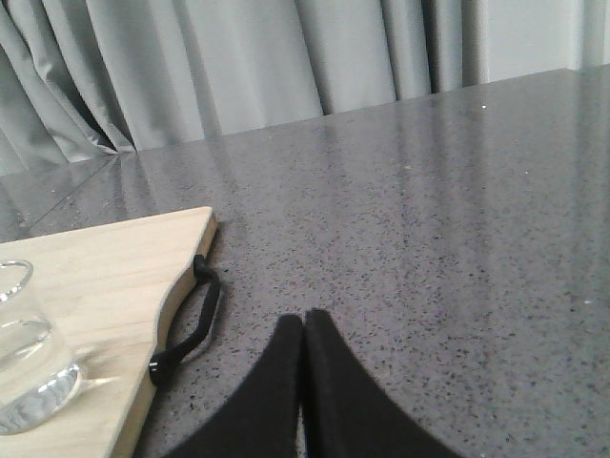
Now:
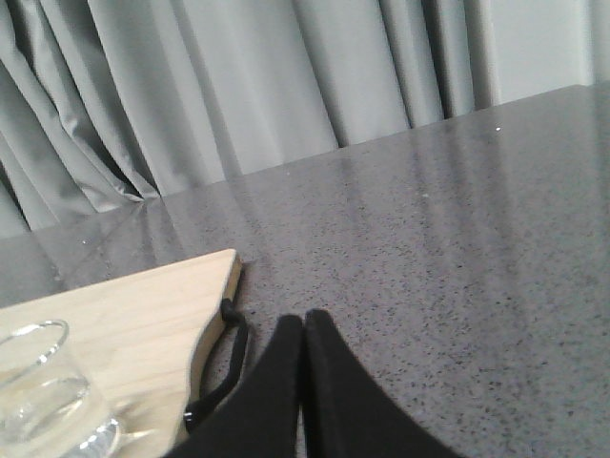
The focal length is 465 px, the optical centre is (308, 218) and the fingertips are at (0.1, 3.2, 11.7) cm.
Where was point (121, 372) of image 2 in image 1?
[85, 320]
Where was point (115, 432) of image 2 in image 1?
[76, 378]
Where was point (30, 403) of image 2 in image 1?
out of view
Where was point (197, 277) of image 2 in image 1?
[170, 232]
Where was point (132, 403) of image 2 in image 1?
[95, 350]
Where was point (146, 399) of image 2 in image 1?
[110, 347]
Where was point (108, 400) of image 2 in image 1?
[70, 346]
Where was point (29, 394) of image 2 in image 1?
out of view
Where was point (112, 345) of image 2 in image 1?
[77, 293]
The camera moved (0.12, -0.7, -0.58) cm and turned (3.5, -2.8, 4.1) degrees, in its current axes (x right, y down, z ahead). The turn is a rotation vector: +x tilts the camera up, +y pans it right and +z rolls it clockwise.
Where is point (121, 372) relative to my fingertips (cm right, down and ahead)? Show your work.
Match in image 1: (85, 320)
Lens distortion: small
With the camera's turn undone = (85, 320) rotated by (-3.5, 2.8, -4.1) degrees = (118, 363)
Disparity in y = 363 - 372 = -9 px, too small to triangulate
Estimated depth ≈ 27.6 cm
Right of the camera ≈ -11.0 cm
Down from the camera ≈ 9.0 cm
Offset = (right, down, depth) - fingertips = (-11.0, 9.0, 27.6) - (0.1, 3.2, 11.7) = (-11.1, 5.8, 15.9) cm
Would the fingertips close on that exact spot? no
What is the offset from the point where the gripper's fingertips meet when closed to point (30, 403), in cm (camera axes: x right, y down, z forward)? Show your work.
Match in image 1: out of view, so can't triangulate
Estimated depth ≈ 20.3 cm
Right of the camera ≈ -12.0 cm
Down from the camera ≈ 8.0 cm
Offset = (right, down, depth) - fingertips = (-12.0, 8.0, 20.3) - (0.1, 3.2, 11.7) = (-12.1, 4.8, 8.6) cm
Would the fingertips close on that exact spot? no
